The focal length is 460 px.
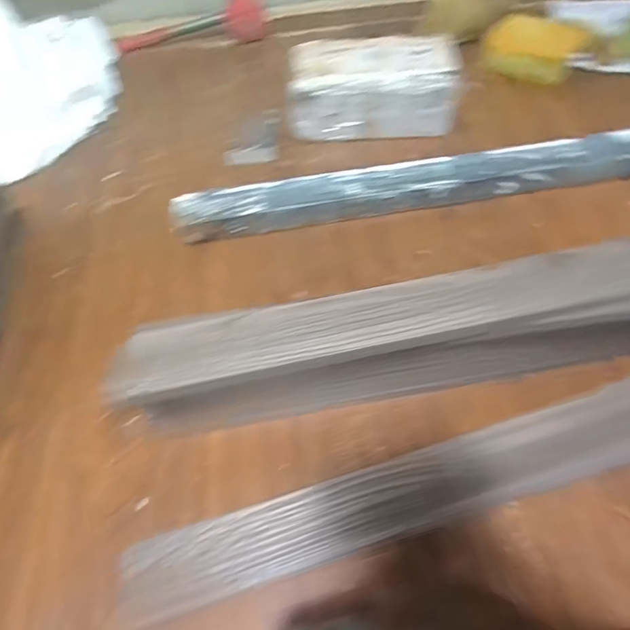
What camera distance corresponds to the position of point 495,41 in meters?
0.802

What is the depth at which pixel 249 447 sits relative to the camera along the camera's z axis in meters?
0.432

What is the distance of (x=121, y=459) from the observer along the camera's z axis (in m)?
0.431

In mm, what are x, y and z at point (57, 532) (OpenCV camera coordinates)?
(-223, 188, 396)

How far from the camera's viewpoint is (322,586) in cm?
36.5

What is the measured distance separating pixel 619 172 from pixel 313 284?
44.3 centimetres

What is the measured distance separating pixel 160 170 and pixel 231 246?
8.91 inches

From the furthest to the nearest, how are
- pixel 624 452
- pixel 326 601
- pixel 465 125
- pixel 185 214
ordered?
1. pixel 465 125
2. pixel 185 214
3. pixel 624 452
4. pixel 326 601

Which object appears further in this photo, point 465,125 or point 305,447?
point 465,125

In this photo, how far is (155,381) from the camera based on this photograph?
0.316 meters

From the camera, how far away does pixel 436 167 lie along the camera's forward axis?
60.2 cm

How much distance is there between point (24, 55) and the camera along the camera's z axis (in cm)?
74.6

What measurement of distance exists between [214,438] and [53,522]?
152 mm

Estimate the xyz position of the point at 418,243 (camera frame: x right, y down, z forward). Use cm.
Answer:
(12.6, -8.7, 56.0)

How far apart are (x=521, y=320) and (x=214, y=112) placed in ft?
2.183

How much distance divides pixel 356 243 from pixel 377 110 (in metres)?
0.227

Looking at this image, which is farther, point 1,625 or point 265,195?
point 265,195

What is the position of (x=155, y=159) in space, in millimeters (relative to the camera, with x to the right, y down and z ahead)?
(-248, -242, 715)

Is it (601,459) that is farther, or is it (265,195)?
(265,195)

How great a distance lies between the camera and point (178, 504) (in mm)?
408

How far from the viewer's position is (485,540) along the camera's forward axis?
1.188 ft

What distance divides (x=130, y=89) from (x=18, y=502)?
2.426 ft

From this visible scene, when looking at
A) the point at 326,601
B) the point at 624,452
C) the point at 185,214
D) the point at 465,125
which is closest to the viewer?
the point at 326,601
